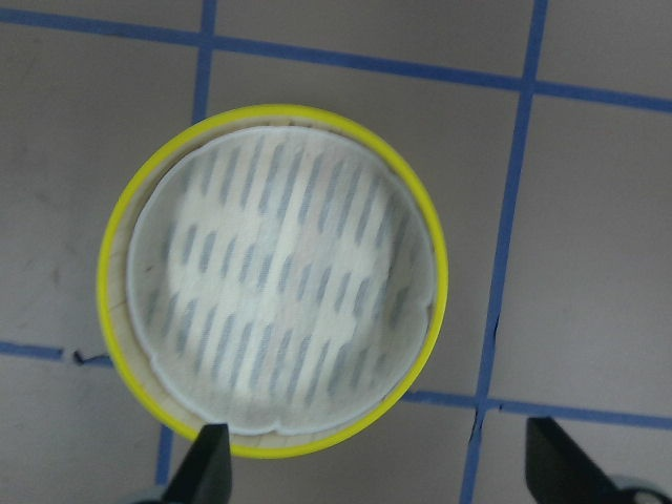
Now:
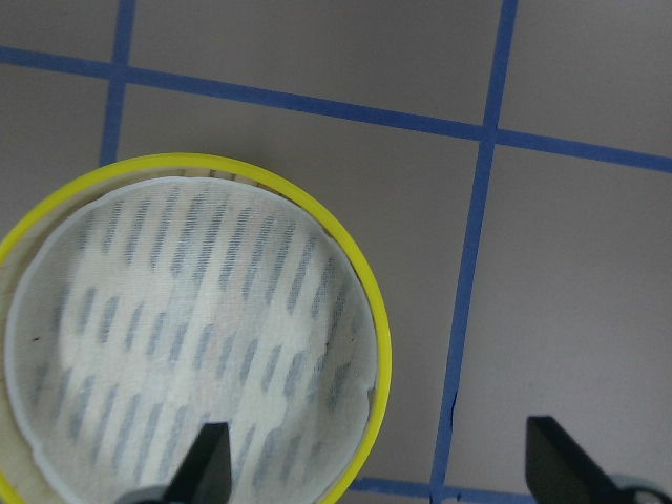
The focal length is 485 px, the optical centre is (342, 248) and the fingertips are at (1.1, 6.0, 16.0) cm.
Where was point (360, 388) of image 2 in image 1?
[418, 307]
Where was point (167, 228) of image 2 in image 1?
[255, 172]
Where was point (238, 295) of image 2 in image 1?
[315, 229]
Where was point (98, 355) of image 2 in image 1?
[199, 282]
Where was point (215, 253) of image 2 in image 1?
[295, 193]
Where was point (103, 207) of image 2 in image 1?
[203, 155]
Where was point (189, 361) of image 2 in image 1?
[274, 286]
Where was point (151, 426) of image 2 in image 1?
[244, 341]
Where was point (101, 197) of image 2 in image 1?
[201, 147]
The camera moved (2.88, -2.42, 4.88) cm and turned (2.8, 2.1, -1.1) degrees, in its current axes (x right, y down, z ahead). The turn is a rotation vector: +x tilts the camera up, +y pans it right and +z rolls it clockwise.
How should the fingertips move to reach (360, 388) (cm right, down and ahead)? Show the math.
In image 1: (418, 307)
Lens distortion: small
Corrected for the turn = (418, 307) rotated by (-2.8, -2.1, 1.1) degrees = (399, 332)
Disparity in y = 332 - 388 = -56 px
Pixels from centre = 332 - 248 = 84 px
Depth = (focal length * move down - pixels from centre * move ahead) / disparity = (485 * (-2.42) - 84 * 4.88) / (-56) = (-1173.7 - 409.92) / (-56) = -1583.62 / (-56) = 28.3 cm
Right of the camera = (x - centre x) * depth / focal length = (360 - 342) * 28.3 / 485 = 1.1 cm
Down from the camera = (y - centre y) * depth / focal length = (388 - 248) * 28.3 / 485 = 8.2 cm
From the fingertips = (right, down, depth) - fingertips = (1.1, 8.2, 28.3) - (1.1, 6.0, 16.0) = (0.0, 2.2, 12.3) cm
Between the fingers? no
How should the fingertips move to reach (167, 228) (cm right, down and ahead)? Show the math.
In image 1: (255, 172)
Lens distortion: small
Corrected for the turn = (255, 172) rotated by (-2.8, -2.1, 1.1) degrees = (238, 194)
Disparity in x = 238 - 167 = 71 px
Pixels from centre = 238 - 342 = -104 px
Depth = (focal length * move right - pixels from centre * move ahead) / disparity = (485 * 2.88 - (-104) * 4.88) / 71 = (1396.8 - (-507.52)) / 71 = 1904.32 / 71 = 26.8 cm
Right of the camera = (x - centre x) * depth / focal length = (167 - 342) * 26.8 / 485 = -9.7 cm
Down from the camera = (y - centre y) * depth / focal length = (228 - 248) * 26.8 / 485 = -1.1 cm
From the fingertips = (right, down, depth) - fingertips = (-9.7, -1.1, 26.8) - (1.1, 6.0, 16.0) = (-10.8, -7.1, 10.8) cm
Between the fingers? no
